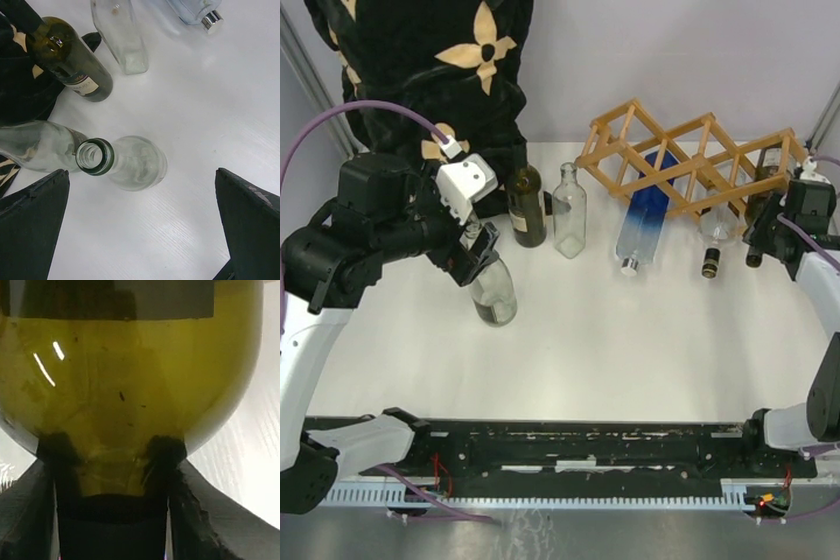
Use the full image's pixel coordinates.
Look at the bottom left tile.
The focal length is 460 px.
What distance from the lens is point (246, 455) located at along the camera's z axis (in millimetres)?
263

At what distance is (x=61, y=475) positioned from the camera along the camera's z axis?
11.3 centimetres

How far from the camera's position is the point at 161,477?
115 millimetres

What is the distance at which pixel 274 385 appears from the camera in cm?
25.6

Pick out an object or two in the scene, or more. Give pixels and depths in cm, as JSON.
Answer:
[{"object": "wine bottle", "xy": [110, 361], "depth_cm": 9.9}]

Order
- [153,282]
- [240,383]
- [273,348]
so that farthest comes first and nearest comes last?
1. [273,348]
2. [240,383]
3. [153,282]

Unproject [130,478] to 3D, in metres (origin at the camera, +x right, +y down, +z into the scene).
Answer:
(-0.002, 0.014, 0.111)

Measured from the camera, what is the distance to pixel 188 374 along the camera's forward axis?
104 mm

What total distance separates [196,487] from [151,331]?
37 mm

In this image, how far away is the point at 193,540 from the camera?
3.44 inches

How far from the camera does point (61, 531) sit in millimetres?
117

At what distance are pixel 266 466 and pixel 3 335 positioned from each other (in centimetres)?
19.4

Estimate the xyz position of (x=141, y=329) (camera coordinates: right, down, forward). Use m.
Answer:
(0.000, -0.019, 0.098)

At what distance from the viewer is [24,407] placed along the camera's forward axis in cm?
10.7

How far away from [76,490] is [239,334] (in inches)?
2.14

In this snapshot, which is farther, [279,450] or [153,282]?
[279,450]

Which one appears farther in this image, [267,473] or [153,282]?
[267,473]
